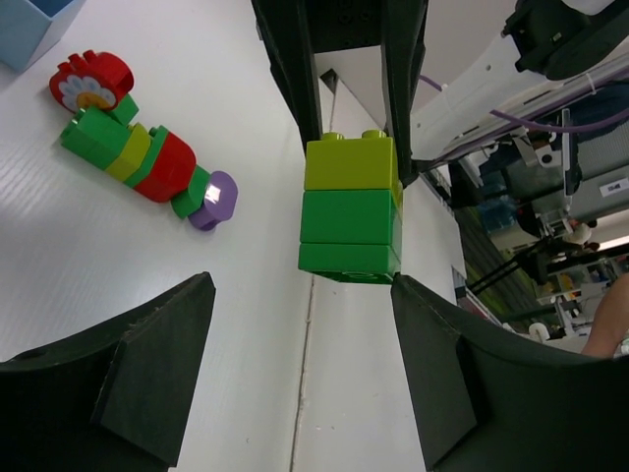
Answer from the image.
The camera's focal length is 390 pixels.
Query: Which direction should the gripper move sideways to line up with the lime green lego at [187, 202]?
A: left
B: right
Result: A: left
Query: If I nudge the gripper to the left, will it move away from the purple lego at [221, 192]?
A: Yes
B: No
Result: B: No
